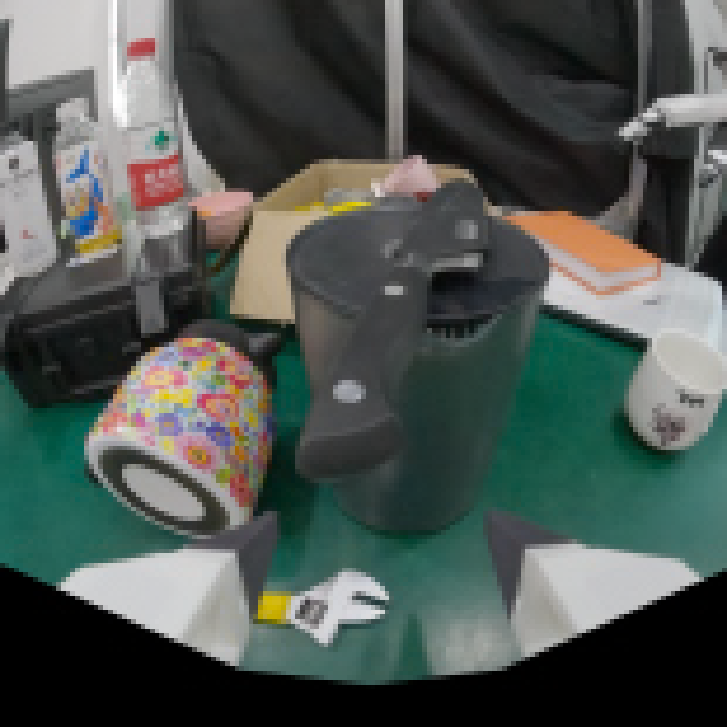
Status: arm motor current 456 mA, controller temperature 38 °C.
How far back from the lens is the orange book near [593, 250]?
20 inches
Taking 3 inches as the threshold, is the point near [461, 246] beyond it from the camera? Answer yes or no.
yes
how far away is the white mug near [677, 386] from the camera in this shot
10 inches
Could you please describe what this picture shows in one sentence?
Two gripper jaws reach over a green table holding a large dark grey jug, a floral container lying on its side, a wrench, a white mug, a cardboard box, an orange book and some bottles, with black fabric hanging behind.
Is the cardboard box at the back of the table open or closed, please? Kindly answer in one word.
Open
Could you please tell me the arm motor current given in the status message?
The arm motor current is 456 mA.
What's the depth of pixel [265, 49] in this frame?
25 inches
